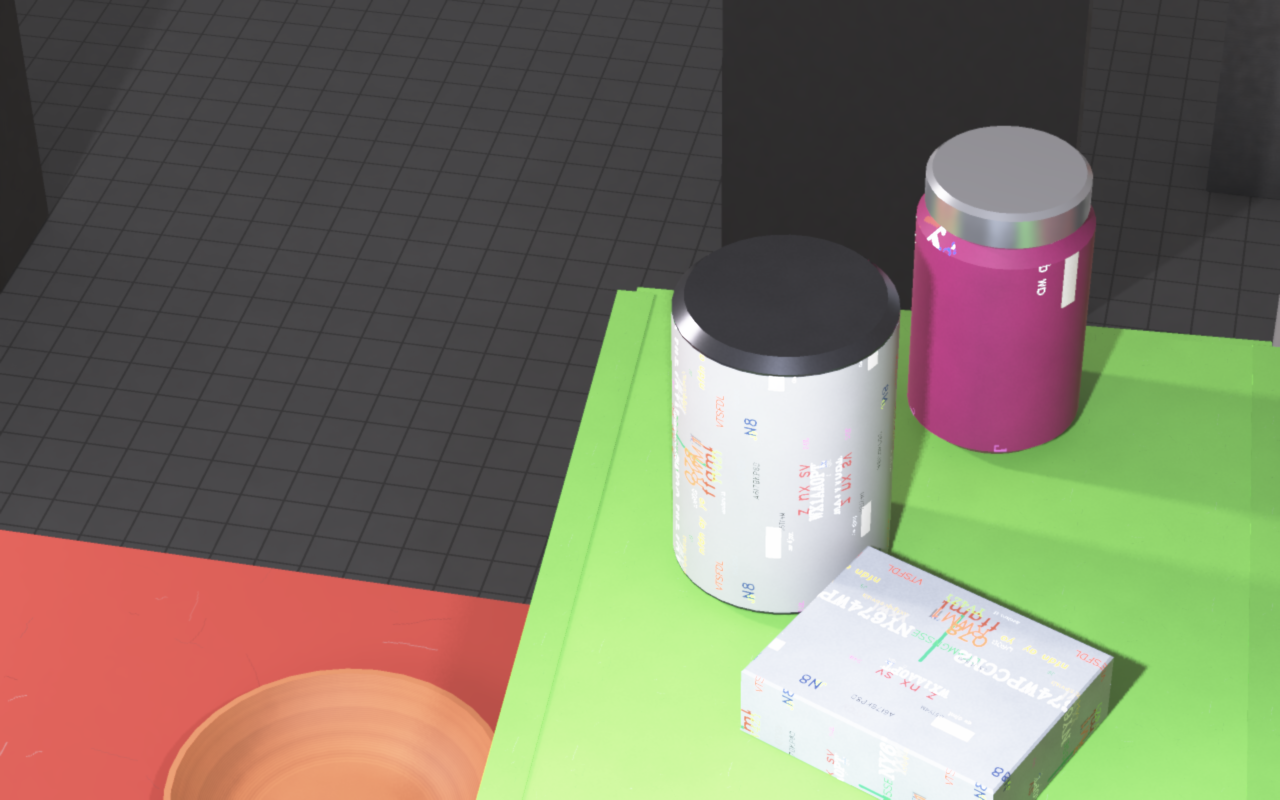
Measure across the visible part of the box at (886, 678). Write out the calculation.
Physical size ≈ 9.9 cm
Endpoints: (783, 631), (1067, 760)
Size in pixels = √((1067 − 783)² + (760 − 631)²) = 312 px
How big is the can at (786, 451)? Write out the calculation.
Physical size ≈ 12.6 cm
Endpoints: (786, 235), (786, 614)
Size in pixels = 614 − 235 = 379 px
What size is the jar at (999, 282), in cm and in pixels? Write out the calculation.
Physical size ≈ 11.5 cm
Endpoints: (983, 452), (1015, 127)
Size in pixels = √((1015 − 983)² + (452 − 127)²) = 327 px
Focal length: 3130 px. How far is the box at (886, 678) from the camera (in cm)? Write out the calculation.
Depth = focal length × physical size / size in pixels = 3130 × 9.9 / 312 = 99.3 cm
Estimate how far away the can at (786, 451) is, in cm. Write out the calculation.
Depth = focal length × physical size / size in pixels = 3130 × 12.6 / 379 = 104.1 cm
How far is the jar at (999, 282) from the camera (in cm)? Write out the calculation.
Depth = focal length × physical size / size in pixels = 3130 × 11.5 / 327 = 110.1 cm
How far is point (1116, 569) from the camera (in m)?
1.068
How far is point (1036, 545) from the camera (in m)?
1.078
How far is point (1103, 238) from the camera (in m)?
3.123
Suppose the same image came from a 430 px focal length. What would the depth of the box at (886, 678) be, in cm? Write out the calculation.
Depth = focal length × physical size / size in pixels = 430 × 9.9 / 312 = 13.6 cm
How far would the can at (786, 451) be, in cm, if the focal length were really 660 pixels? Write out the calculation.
Depth = focal length × physical size / size in pixels = 660 × 12.6 / 379 = 21.9 cm
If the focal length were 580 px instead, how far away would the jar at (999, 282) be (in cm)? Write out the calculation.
Depth = focal length × physical size / size in pixels = 580 × 11.5 / 327 = 20.4 cm
